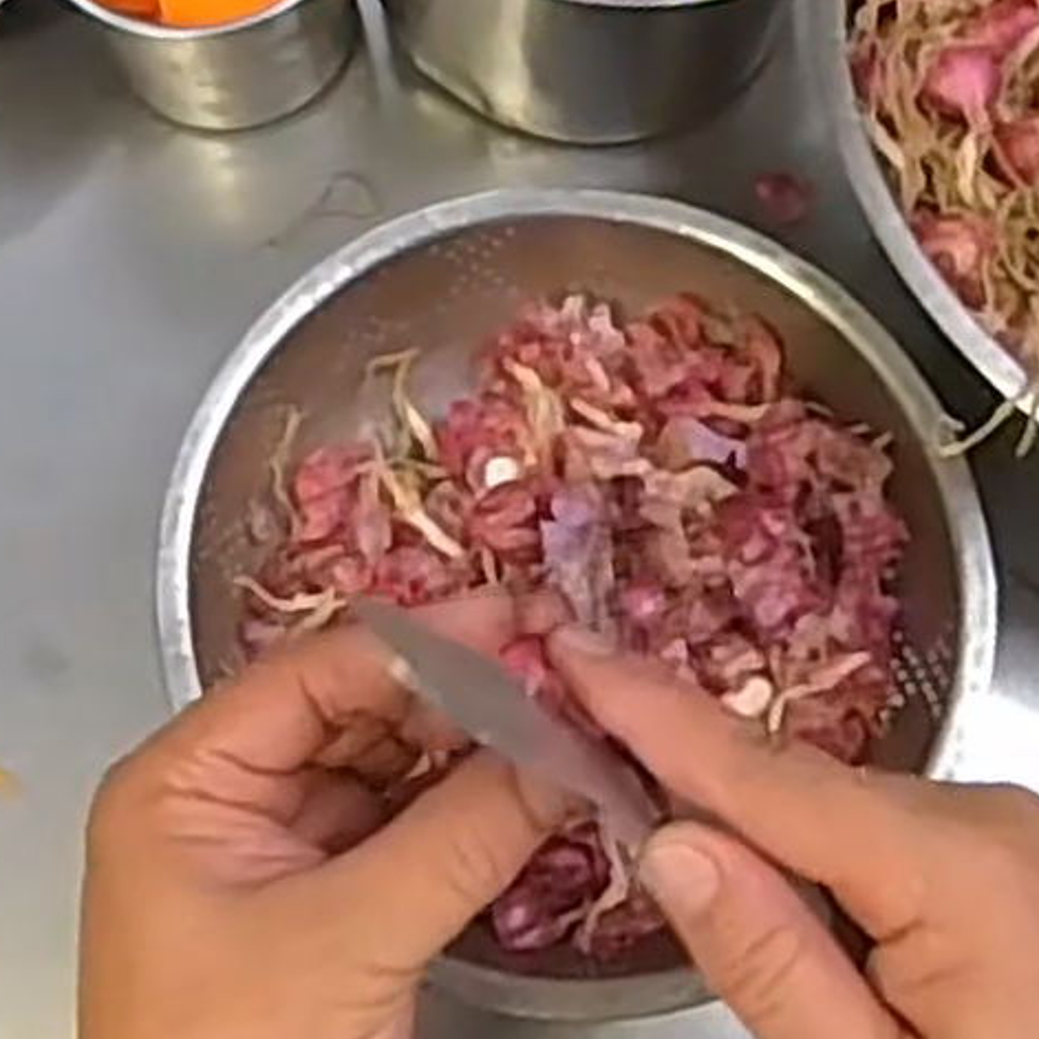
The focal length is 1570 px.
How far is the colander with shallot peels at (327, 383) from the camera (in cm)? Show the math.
Opposite edges: (408, 214), (950, 772)
True size: about 26.2 cm
Size in pixels = sqrt((950 - 408)^2 + (772 - 214)^2) = 778 px
Depth = focal length * true size / size in pixels = 1570 * 26.2 / 778 = 52.9 cm
